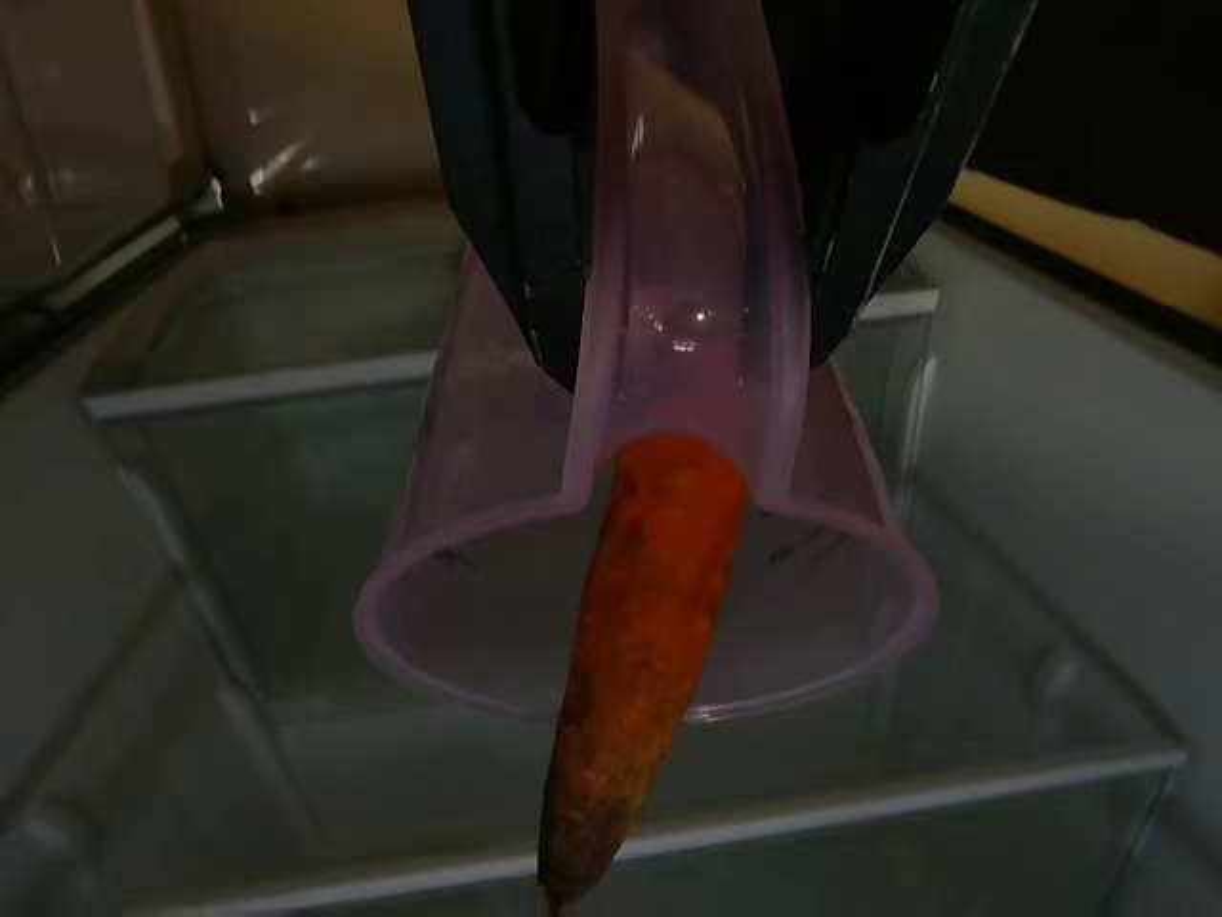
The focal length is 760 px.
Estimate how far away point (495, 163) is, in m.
0.07
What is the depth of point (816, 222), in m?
0.07
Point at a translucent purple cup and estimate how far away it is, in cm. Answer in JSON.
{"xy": [697, 314], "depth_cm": 7.9}
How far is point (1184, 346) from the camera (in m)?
0.27
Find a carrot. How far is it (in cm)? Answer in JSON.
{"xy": [663, 554], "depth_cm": 9.1}
